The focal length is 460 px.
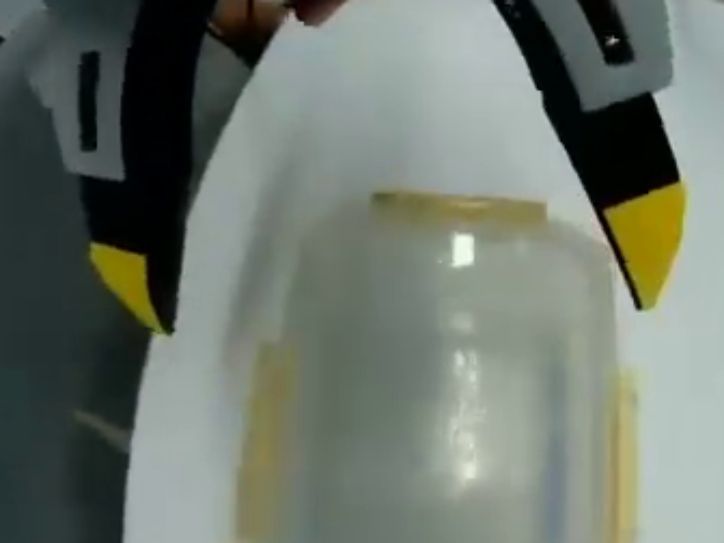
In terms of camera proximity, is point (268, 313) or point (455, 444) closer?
point (455, 444)

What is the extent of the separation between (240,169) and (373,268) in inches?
4.93

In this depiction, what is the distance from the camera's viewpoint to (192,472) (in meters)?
0.20

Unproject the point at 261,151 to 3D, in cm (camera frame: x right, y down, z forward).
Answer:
(-6.9, -8.3, 30.1)

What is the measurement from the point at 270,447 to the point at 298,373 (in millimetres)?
38

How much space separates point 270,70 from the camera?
353 millimetres

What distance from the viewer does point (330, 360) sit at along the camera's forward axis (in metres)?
0.22

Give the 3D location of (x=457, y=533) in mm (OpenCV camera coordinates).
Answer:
(39, 111, 168)

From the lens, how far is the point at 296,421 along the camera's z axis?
0.676 ft

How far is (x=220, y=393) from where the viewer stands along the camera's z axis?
220 millimetres

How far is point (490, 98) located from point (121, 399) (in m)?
0.30

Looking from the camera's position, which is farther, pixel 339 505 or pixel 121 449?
pixel 121 449

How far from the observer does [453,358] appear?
20.9cm

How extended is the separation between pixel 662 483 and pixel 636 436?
0.089 feet

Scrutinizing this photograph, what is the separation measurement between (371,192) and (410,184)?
0.02 m

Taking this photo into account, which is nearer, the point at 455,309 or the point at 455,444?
the point at 455,444

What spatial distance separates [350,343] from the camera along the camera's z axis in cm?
22.1

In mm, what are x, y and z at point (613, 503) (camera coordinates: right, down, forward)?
(111, 100, 161)

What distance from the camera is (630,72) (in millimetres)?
75

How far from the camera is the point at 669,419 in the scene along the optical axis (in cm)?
17.5

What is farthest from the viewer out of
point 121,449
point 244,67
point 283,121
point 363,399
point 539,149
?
point 244,67

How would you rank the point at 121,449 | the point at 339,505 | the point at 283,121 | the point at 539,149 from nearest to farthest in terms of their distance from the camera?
1. the point at 339,505
2. the point at 121,449
3. the point at 539,149
4. the point at 283,121
